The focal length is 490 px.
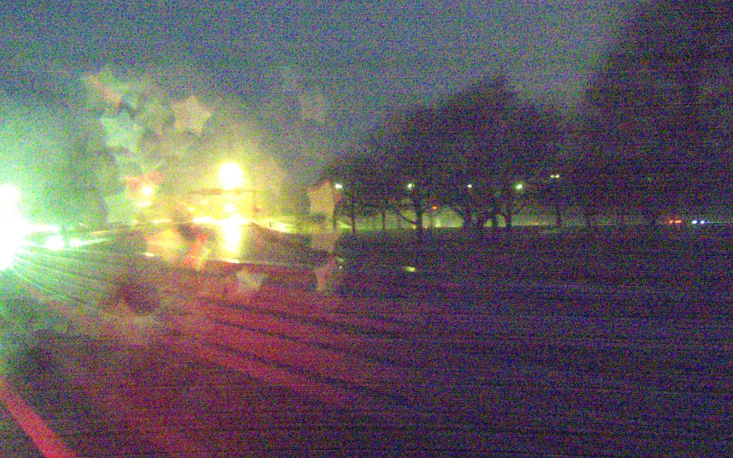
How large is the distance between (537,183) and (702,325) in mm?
17464

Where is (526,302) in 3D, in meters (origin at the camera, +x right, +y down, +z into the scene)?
(3.00, 1.35, 9.34)

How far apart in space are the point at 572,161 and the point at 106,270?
20593 mm

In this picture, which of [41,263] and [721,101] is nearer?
[41,263]

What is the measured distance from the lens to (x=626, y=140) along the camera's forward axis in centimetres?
1961

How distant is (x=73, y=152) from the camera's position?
225 ft

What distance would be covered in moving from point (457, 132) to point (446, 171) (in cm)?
259

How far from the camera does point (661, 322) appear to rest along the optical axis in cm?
1159

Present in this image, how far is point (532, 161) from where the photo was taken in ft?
95.0

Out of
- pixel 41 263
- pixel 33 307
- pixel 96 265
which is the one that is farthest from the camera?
pixel 33 307

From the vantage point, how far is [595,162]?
58.5 feet

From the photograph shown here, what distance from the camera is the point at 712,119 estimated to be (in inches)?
617

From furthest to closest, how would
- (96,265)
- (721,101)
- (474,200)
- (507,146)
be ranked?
(474,200) → (507,146) → (721,101) → (96,265)

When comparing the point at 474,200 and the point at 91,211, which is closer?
the point at 474,200

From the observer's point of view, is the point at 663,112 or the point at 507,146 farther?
the point at 507,146

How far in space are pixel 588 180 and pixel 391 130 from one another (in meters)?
23.2

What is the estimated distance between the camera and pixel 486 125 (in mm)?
29906

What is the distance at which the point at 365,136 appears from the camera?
43.2 meters

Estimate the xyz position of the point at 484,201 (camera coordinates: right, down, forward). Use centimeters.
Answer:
(816, -184, 3429)

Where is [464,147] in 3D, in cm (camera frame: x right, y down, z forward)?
(604, -488, 3043)

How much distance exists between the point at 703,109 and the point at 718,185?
8.58 feet

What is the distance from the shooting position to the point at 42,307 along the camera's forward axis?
28.1ft

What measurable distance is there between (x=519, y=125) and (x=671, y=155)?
12.9 meters
